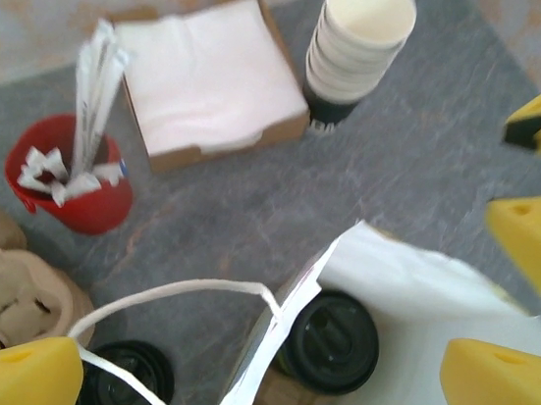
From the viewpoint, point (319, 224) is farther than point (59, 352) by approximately 0.414 m.
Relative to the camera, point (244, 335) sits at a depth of 0.437 m.
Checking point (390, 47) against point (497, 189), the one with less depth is point (390, 47).
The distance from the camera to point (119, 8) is 0.517 m.
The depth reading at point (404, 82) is 0.590 m.
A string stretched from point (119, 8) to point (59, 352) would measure 0.550 m.
